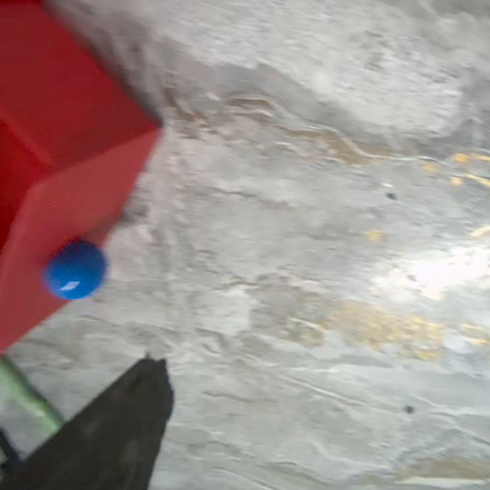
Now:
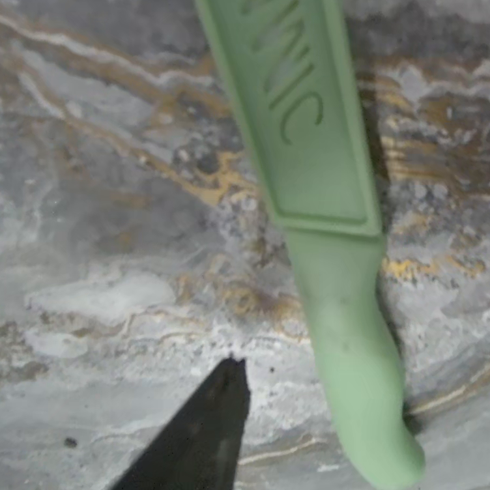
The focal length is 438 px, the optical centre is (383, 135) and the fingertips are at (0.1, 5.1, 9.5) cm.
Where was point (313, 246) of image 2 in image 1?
out of view
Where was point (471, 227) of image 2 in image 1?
out of view
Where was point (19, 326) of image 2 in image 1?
[447, 325]
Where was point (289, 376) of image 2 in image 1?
out of view
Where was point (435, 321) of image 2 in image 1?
out of view
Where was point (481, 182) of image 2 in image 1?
out of view
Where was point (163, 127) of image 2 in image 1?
out of view
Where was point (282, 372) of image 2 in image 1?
out of view
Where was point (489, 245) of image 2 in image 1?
out of view
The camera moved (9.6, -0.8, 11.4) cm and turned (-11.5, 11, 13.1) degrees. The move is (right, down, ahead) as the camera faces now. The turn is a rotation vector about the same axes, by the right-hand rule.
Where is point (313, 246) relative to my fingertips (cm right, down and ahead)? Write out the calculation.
Same point in image 1: out of view, so can't triangulate
Estimated depth ≈ 8.0 cm
Right of the camera = (x − centre x) × depth ÷ focal length = (313 − 383) × 8.0 ÷ 438 = -1.3 cm
Down from the camera = (y − centre y) × depth ÷ focal length = (246 − 135) × 8.0 ÷ 438 = 2.0 cm
Offset = (right, down, depth) − fingertips = (-1.3, 2.0, 8.0) − (0.1, 5.1, 9.5) = (-1.4, -3.1, -1.5) cm
Between the fingers? no
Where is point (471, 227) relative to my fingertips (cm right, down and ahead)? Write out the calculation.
Same point in image 1: out of view, so can't triangulate
Estimated depth ≈ 8.3 cm
Right of the camera = (x − centre x) × depth ÷ focal length = (471 − 383) × 8.3 ÷ 438 = 1.7 cm
Down from the camera = (y − centre y) × depth ÷ focal length = (227 − 135) × 8.3 ÷ 438 = 1.7 cm
Offset = (right, down, depth) − fingertips = (1.7, 1.7, 8.3) − (0.1, 5.1, 9.5) = (1.6, -3.4, -1.2) cm
Between the fingers? no
